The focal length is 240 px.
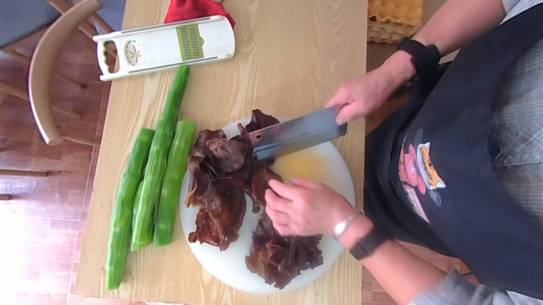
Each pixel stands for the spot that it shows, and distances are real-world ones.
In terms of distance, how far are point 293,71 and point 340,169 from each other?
10.33 inches

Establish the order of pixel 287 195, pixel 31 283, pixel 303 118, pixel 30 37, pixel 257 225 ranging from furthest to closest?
pixel 31 283, pixel 30 37, pixel 257 225, pixel 303 118, pixel 287 195

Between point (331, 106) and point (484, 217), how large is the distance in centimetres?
28.2

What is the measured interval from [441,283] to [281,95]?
1.448ft

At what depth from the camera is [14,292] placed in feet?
3.873

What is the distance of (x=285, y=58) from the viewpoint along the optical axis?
0.580 meters

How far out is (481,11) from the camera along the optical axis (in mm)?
317

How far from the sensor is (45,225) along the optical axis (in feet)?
4.004

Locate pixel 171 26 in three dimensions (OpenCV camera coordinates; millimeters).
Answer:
(-236, -296, 556)

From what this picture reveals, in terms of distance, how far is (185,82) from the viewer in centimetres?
55.1

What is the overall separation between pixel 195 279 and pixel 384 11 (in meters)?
1.038

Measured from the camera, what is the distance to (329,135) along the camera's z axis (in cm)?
49.4

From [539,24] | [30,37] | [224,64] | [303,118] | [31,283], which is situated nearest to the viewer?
[539,24]

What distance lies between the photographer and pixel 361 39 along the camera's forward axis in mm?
580

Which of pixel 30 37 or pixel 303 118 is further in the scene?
pixel 30 37

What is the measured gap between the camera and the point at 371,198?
0.639 metres

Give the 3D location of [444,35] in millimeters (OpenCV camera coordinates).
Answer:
(254, -172, 348)

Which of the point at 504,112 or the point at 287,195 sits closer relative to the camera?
the point at 504,112

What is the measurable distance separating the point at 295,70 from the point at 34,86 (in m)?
0.650

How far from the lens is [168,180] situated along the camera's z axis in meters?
0.485

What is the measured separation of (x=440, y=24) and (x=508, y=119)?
0.751 feet

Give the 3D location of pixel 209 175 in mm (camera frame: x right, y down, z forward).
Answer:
(-122, 45, 470)

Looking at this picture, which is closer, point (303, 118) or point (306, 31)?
point (303, 118)
